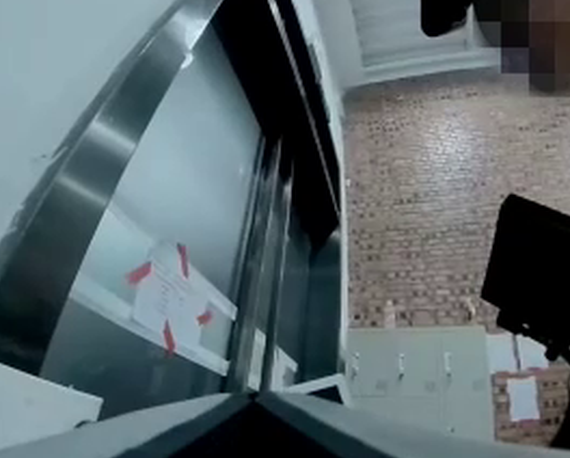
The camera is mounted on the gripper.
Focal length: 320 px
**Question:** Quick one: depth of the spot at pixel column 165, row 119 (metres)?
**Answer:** About 0.86 metres.

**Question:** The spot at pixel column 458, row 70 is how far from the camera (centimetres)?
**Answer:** About 422 centimetres.

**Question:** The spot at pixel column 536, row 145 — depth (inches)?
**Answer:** About 120 inches.

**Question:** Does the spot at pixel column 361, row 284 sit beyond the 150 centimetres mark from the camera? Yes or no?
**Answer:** Yes.

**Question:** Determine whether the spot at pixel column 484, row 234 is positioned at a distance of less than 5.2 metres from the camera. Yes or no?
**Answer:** Yes.

